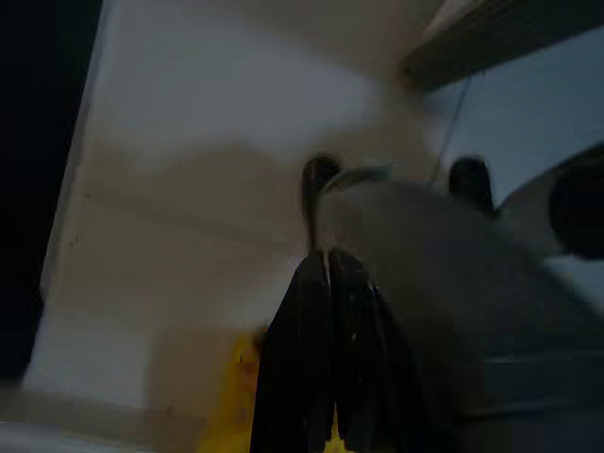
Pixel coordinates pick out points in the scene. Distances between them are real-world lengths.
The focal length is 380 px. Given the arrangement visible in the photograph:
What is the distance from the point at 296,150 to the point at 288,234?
134 mm

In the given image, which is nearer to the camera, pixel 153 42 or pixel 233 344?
pixel 153 42

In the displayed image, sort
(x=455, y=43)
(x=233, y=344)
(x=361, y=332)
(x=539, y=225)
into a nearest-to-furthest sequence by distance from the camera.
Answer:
(x=361, y=332), (x=539, y=225), (x=455, y=43), (x=233, y=344)

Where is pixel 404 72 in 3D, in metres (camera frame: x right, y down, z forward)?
(0.157, -0.239, 0.579)

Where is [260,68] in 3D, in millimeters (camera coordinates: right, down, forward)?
(-63, -236, 560)

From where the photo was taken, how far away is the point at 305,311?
79 millimetres

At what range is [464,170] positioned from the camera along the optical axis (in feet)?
1.960

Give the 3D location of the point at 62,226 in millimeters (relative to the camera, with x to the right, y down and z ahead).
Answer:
(-371, 0, 579)

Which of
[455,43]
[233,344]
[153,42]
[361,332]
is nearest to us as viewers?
[361,332]

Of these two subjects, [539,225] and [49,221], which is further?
[49,221]

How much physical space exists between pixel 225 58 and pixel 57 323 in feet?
1.644

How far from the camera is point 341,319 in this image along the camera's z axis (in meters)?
0.079

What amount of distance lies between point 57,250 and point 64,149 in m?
0.158

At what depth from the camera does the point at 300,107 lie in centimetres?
57.7

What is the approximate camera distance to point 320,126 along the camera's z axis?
586 mm

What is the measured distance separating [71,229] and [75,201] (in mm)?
46

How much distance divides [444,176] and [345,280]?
0.592 meters

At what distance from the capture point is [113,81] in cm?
54.5

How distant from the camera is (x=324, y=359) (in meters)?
0.070

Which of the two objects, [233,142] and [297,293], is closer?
[297,293]

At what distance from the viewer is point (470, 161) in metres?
0.606

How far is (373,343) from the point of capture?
0.072 m

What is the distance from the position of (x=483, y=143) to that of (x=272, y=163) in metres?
0.347
